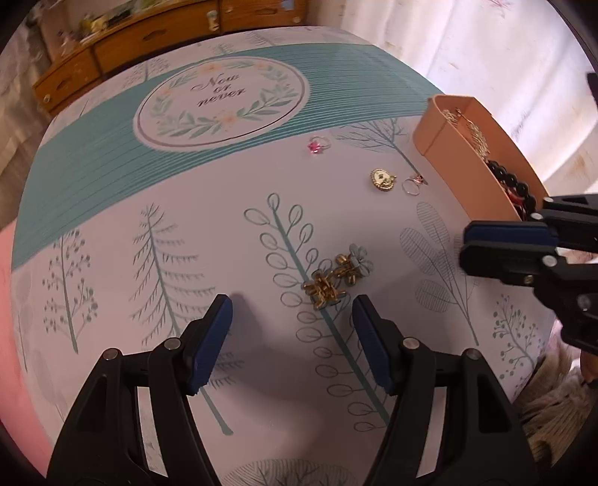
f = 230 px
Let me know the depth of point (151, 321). 0.117 m
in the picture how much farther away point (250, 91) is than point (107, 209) 0.067 m
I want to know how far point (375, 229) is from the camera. 0.152 m
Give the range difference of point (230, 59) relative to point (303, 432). 0.155 m
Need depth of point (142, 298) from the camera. 0.122 m
